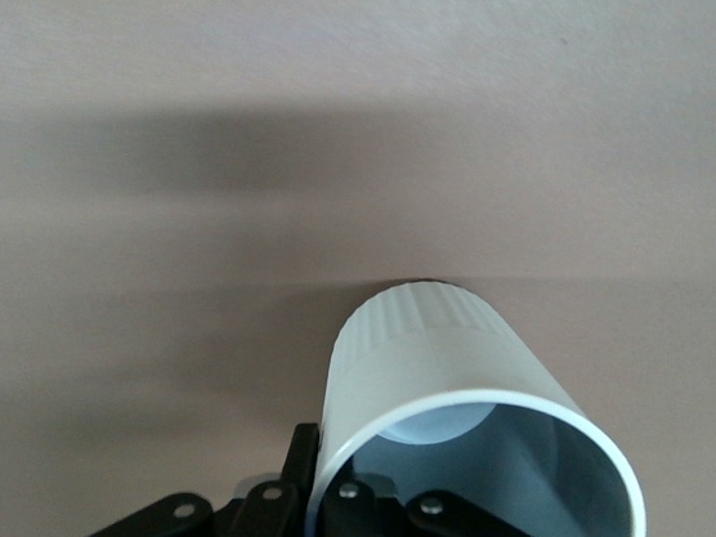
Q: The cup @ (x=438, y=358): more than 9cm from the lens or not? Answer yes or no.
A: yes
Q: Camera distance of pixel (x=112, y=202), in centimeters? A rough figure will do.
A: 20
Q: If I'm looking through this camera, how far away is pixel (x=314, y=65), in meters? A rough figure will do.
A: 0.18
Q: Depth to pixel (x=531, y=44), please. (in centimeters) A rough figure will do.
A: 17
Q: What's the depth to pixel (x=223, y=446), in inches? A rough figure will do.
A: 9
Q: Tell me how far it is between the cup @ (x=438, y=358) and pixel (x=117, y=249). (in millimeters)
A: 142
